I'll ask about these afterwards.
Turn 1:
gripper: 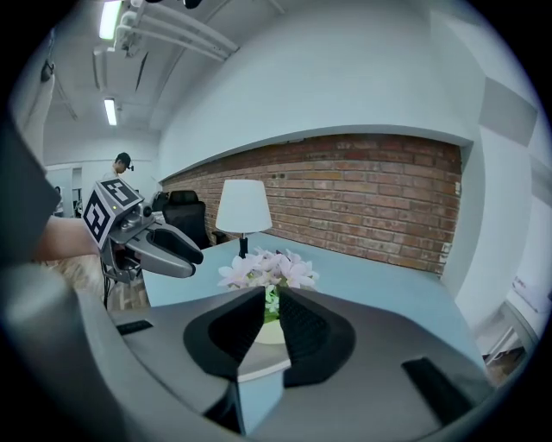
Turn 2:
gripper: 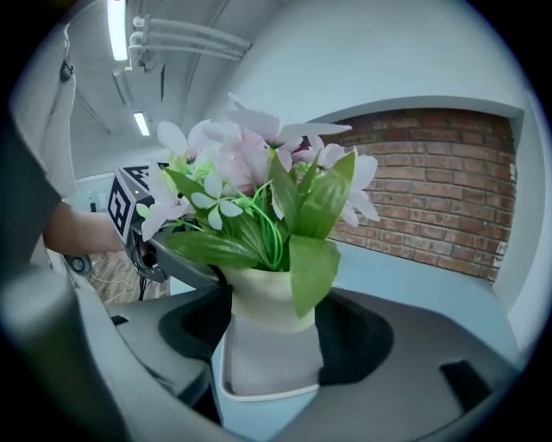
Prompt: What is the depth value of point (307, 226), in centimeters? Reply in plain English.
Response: Relative to the camera, point (307, 226) sits at a depth of 7.7 cm.

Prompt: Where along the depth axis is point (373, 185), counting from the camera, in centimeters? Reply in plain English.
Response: Point (373, 185) lies at roughly 51.1 cm from the camera.

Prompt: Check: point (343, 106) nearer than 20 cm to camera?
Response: Nope

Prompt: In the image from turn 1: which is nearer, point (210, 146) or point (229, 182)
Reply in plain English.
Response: Of point (229, 182) and point (210, 146), the one nearer the lens is point (229, 182).

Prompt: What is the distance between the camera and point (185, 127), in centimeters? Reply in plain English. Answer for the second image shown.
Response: The camera sees point (185, 127) at a depth of 294.5 cm.

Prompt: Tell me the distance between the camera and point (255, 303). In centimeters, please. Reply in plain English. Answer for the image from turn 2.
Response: The picture puts point (255, 303) at a depth of 7.9 cm.

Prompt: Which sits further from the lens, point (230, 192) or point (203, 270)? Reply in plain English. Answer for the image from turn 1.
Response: Of point (203, 270) and point (230, 192), the one sitting further away is point (203, 270).

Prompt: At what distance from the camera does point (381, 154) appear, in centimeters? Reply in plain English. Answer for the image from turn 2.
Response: In camera coordinates, point (381, 154) has a depth of 45.2 cm.

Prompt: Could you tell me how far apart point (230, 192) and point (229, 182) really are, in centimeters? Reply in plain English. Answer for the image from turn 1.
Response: Measured point to point, point (230, 192) and point (229, 182) are 3.3 cm apart.

